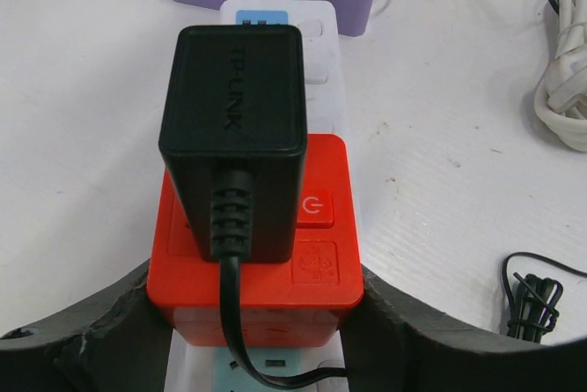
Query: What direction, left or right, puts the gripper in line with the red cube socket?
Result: Right
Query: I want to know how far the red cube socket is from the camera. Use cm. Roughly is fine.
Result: 10 cm
